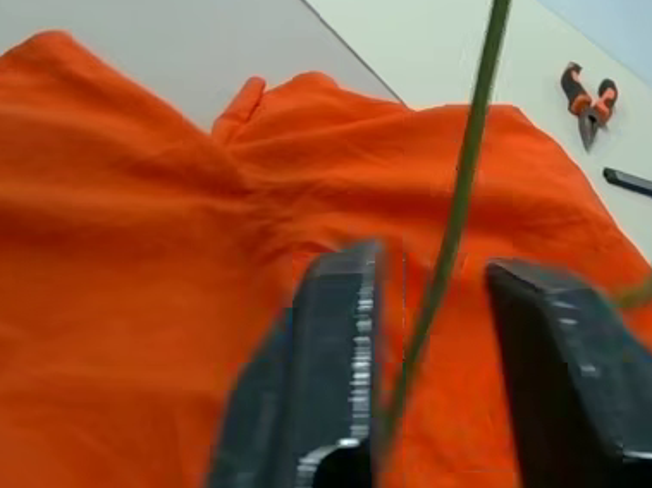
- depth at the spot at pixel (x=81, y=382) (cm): 23.2
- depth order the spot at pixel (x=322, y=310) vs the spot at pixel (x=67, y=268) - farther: spot at pixel (x=67, y=268)
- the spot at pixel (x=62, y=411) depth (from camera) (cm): 22.2
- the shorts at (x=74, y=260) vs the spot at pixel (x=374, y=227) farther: spot at pixel (x=374, y=227)
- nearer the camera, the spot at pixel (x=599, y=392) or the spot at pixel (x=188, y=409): spot at pixel (x=599, y=392)
